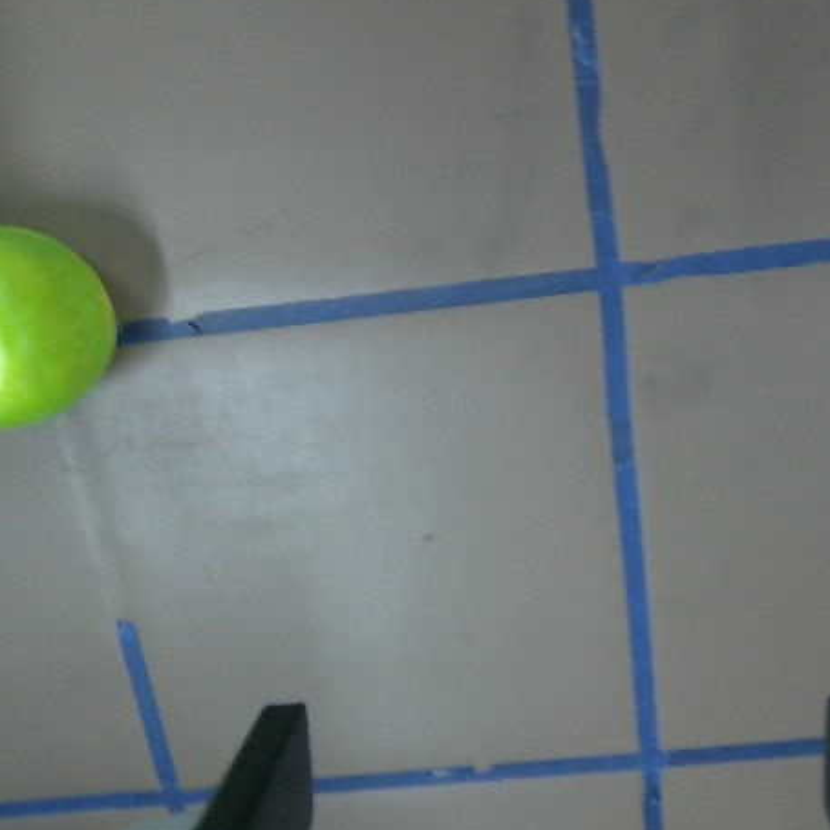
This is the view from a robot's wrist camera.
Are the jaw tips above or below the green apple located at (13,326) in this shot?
below
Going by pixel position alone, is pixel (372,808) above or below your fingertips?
below
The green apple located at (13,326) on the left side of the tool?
yes
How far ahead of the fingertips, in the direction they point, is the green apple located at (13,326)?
around 0.159 metres
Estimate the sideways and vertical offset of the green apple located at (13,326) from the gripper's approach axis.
left by 0.190 metres, up by 0.072 metres
